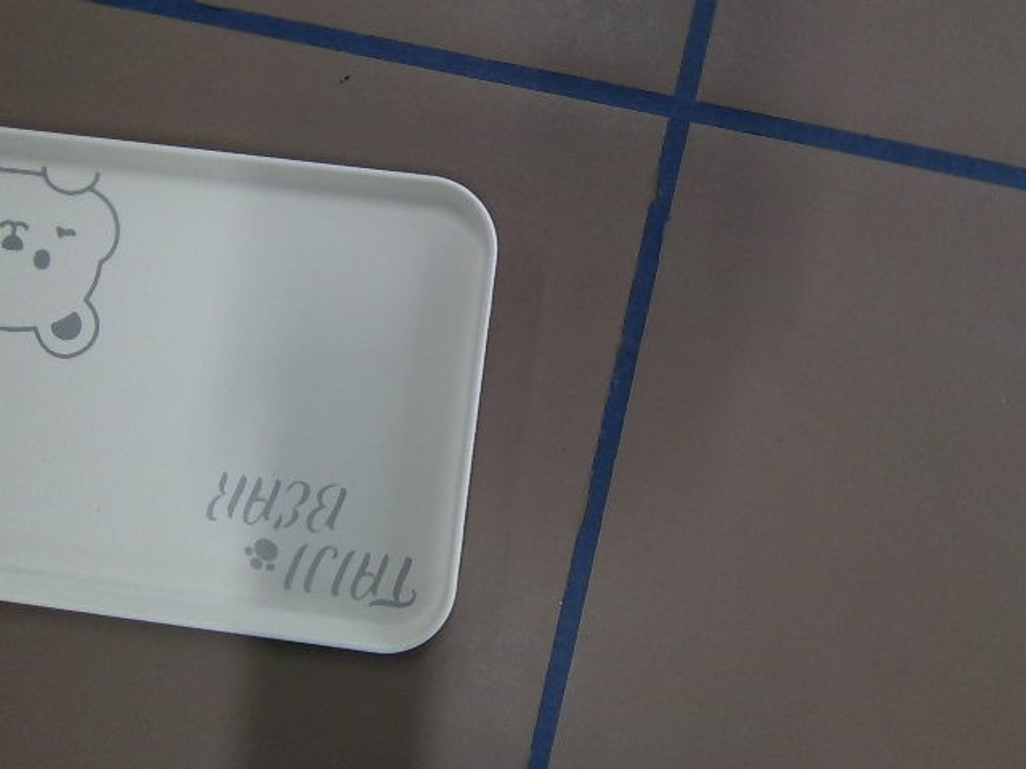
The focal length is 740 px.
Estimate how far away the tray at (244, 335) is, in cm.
35.4
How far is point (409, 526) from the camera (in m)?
0.356
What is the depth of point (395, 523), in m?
0.356
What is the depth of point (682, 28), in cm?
34.9
